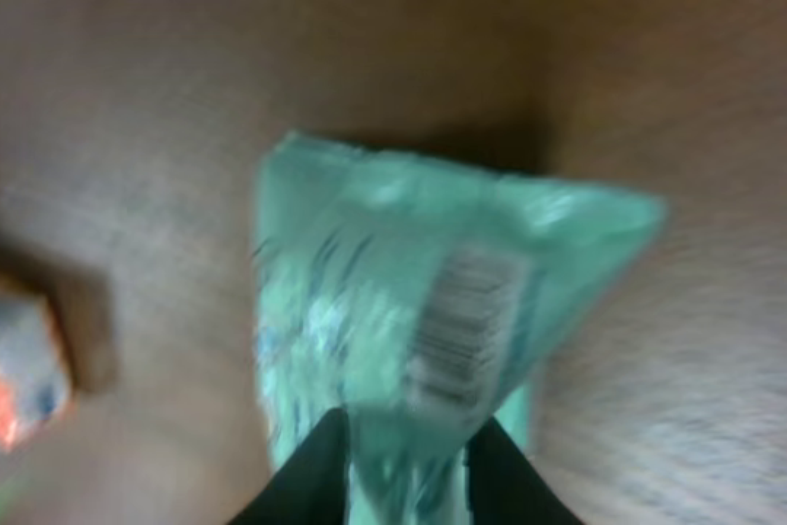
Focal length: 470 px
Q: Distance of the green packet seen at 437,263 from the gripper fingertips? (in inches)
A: ~1.5 inches
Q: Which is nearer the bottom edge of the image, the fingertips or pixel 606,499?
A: Pixel 606,499
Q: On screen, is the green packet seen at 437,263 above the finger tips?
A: Yes
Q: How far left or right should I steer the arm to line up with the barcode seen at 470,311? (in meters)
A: Right by 0.011 meters
